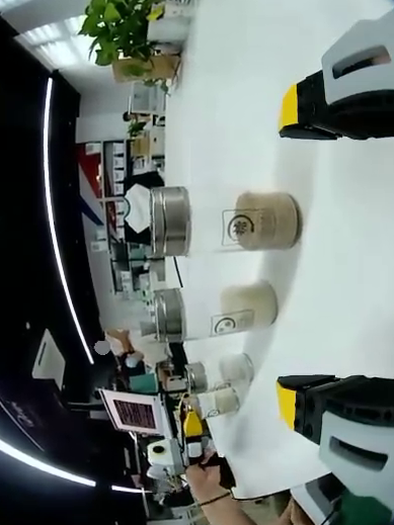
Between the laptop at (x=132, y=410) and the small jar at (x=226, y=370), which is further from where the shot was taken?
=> The laptop
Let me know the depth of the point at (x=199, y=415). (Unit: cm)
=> 27.8 centimeters
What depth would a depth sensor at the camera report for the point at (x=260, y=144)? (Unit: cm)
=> 20.2 centimeters
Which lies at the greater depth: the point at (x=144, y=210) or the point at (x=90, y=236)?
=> The point at (x=90, y=236)
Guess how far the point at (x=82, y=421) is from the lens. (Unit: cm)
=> 246.3 centimeters
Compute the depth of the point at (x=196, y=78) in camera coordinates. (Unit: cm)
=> 37.8 centimeters
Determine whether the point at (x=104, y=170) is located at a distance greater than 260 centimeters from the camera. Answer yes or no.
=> Yes
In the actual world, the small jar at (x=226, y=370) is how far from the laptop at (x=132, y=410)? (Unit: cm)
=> 71.2 centimeters
